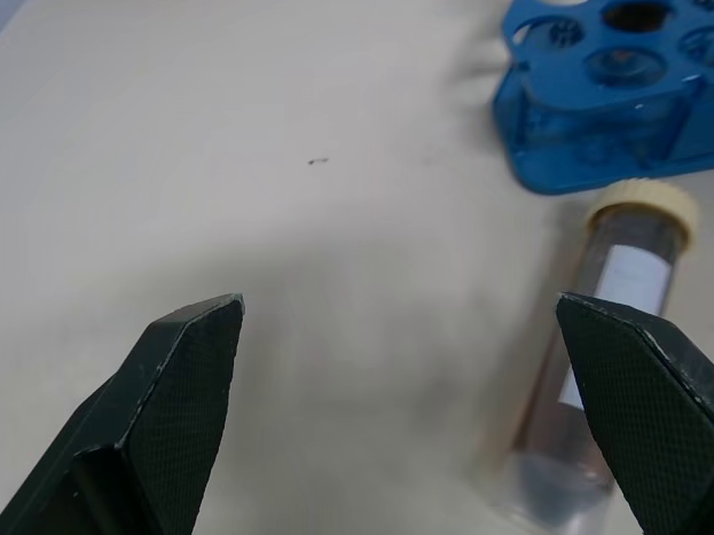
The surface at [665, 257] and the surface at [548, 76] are 0.080 m apart.
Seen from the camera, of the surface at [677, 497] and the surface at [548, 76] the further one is the surface at [548, 76].
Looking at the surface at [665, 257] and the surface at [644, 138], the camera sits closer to the surface at [665, 257].
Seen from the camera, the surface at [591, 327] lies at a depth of 0.087 m.
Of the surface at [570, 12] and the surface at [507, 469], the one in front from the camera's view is the surface at [507, 469].
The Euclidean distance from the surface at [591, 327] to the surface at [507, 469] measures 0.059 m.
